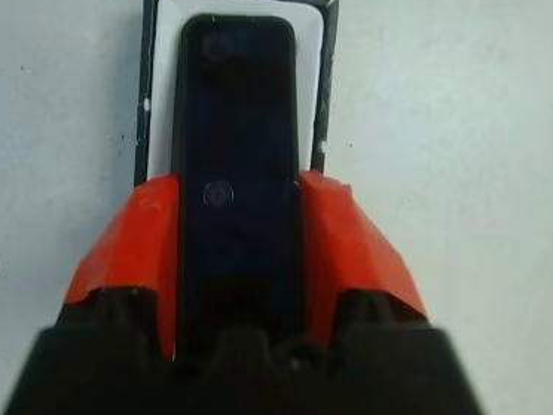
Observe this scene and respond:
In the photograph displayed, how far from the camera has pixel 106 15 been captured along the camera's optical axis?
0.409 feet

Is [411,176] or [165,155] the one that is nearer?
[165,155]

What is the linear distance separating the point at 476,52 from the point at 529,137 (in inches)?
1.29

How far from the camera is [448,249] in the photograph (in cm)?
14.9

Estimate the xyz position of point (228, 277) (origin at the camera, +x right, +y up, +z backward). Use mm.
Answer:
(-12, -17, -105)

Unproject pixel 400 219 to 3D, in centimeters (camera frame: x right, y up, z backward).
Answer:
(3.9, -0.4, -14.5)

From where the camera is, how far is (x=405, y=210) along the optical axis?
14.6 centimetres

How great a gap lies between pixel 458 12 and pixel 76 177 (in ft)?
0.414

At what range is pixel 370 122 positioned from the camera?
0.141 metres

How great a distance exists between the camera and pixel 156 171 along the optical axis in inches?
4.45

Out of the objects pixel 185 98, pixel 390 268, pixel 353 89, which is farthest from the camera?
pixel 353 89

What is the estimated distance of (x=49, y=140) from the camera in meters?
0.124

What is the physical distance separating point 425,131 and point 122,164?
94 mm

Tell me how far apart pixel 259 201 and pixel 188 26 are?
0.153ft

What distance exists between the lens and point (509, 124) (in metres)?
0.150

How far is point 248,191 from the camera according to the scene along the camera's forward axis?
108 mm

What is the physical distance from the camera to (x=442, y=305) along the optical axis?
150 millimetres

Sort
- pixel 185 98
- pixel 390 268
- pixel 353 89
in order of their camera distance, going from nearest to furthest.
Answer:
1. pixel 390 268
2. pixel 185 98
3. pixel 353 89

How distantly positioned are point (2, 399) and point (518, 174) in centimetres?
17.7

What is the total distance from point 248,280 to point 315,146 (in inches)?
1.57

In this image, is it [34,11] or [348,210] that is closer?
[348,210]

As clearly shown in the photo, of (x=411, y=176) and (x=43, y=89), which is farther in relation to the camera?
(x=411, y=176)

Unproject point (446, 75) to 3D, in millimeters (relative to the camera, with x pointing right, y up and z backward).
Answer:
(52, 41, -144)
